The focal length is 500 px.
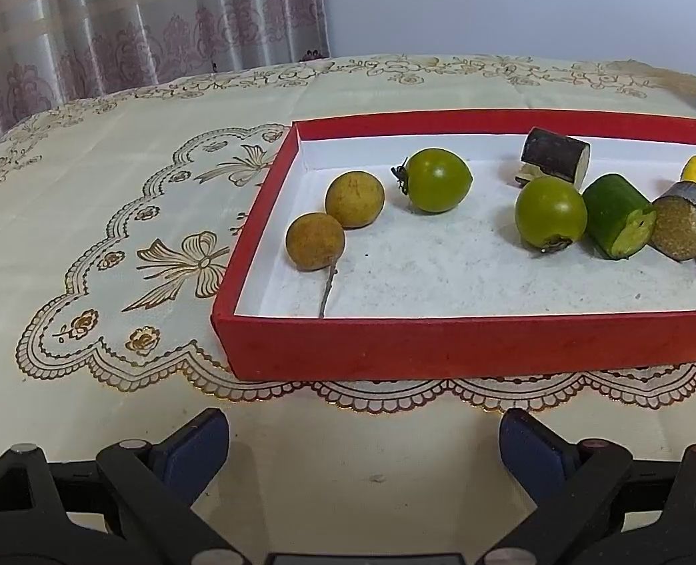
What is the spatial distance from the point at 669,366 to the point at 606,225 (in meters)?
0.075

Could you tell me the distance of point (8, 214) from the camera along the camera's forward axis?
0.350 metres

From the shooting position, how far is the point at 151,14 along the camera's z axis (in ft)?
2.737

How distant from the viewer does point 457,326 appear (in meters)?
0.156

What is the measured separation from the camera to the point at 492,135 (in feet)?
0.994

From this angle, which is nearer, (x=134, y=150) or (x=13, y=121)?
(x=134, y=150)

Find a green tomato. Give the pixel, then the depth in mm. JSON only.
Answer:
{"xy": [438, 180], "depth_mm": 247}

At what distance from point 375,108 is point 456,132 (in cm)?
13.3

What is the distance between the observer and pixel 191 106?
1.601ft

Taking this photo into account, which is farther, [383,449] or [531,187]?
[531,187]

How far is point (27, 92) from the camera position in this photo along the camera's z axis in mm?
712

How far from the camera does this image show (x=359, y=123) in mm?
308

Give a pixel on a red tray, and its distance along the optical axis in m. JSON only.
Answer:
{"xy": [503, 346], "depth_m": 0.161}

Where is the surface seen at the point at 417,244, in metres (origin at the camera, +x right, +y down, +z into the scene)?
(0.034, -0.019, 0.243)

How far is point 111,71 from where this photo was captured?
86.7 centimetres

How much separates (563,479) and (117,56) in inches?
41.10

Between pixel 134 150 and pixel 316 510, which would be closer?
pixel 316 510

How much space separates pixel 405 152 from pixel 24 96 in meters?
0.779

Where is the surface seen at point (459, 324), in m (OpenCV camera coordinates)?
(0.035, 0.013, 0.155)
